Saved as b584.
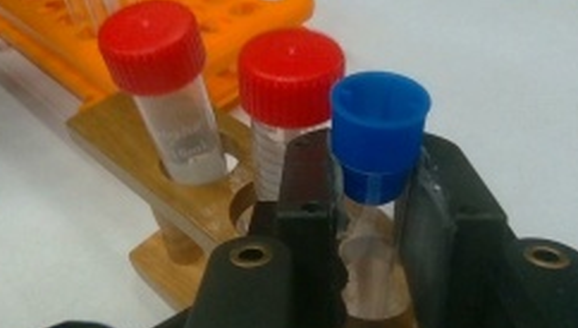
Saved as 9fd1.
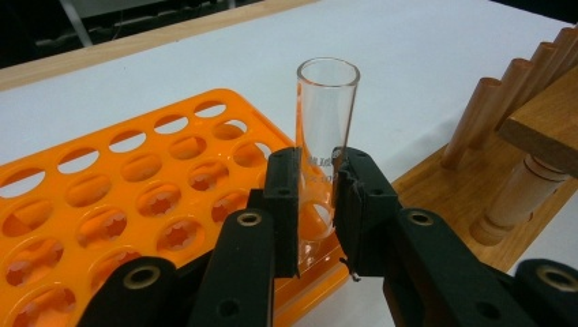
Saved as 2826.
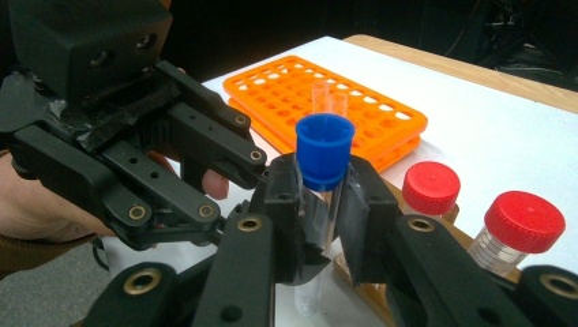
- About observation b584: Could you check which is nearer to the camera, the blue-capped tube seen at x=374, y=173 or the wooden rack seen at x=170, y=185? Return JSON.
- {"value": "blue-capped tube"}
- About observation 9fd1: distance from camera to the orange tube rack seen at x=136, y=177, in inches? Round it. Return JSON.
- {"value_in": 5}
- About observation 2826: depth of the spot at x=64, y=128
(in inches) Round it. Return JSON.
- {"value_in": 4}
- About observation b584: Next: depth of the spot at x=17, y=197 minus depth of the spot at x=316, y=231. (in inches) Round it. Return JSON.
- {"value_in": 7}
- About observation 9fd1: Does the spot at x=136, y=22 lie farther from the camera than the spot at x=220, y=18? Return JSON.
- {"value": true}
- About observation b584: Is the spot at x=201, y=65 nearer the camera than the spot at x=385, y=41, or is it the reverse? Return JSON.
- {"value": "spot at x=201, y=65"}
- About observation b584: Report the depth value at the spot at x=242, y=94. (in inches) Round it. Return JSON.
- {"value_in": 4}
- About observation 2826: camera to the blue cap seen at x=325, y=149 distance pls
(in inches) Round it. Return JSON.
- {"value_in": 3}
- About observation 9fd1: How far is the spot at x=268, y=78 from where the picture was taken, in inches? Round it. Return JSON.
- {"value_in": 11}
